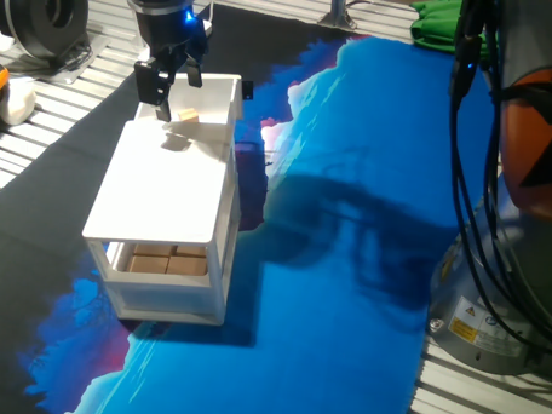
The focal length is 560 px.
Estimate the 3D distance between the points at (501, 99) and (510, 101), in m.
0.02
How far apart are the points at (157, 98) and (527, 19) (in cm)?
45.2
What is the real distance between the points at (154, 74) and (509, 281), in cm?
50.7
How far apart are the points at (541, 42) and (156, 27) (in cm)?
44.0
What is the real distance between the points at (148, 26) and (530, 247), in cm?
53.6
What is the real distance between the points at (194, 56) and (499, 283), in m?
0.50
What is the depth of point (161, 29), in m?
0.70
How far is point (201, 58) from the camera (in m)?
0.82
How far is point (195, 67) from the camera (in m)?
0.83
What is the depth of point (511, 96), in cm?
50.2
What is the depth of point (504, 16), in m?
0.50
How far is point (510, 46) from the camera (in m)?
0.50
